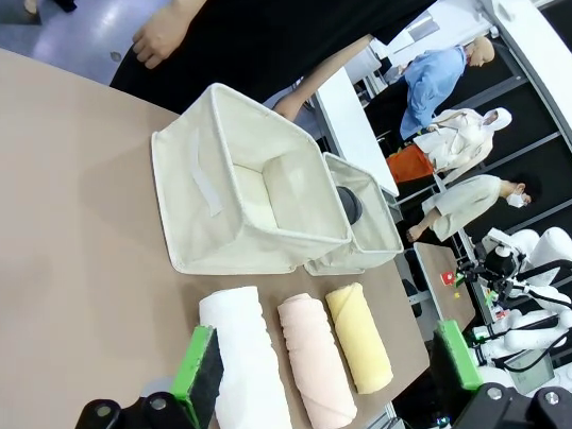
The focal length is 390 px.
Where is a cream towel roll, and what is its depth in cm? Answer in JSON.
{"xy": [316, 361], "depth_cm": 54.7}
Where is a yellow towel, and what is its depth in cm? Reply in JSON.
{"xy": [366, 354], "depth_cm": 68.8}
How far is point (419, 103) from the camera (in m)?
2.142
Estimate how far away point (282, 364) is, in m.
0.558
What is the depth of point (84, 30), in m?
1.499
